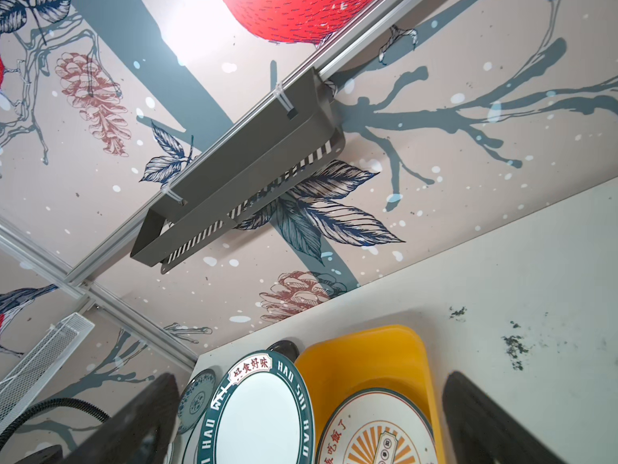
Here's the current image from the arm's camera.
What depth would a depth sensor at the camera report for the spot at 437,155?
1) 2.12 m 2) 1.01 m 3) 0.48 m 4) 0.23 m
3) 0.48 m
Does the spot at 273,123 or the spot at 246,323 sit farther from the camera?
1) the spot at 273,123 2) the spot at 246,323
2) the spot at 246,323
Nearer to camera: the spot at 150,157, or the spot at 428,105?
1) the spot at 428,105 2) the spot at 150,157
1) the spot at 428,105
The spot at 437,444 nearer to the lens than the spot at 35,185?
1) No 2) Yes
2) Yes
How far do you reckon the spot at 428,105 is from the spot at 246,323?
1) 1.21 m 2) 0.39 m 3) 0.68 m
3) 0.68 m
Could you work out the distance between the spot at 150,157 and the spot at 35,185?
1) 0.20 m 2) 0.62 m 3) 0.43 m 4) 0.29 m
4) 0.29 m
Say how far the spot at 273,123 is from the spot at 437,444.
1) 4.29 m 2) 2.02 m 3) 0.95 m 4) 0.44 m
4) 0.44 m
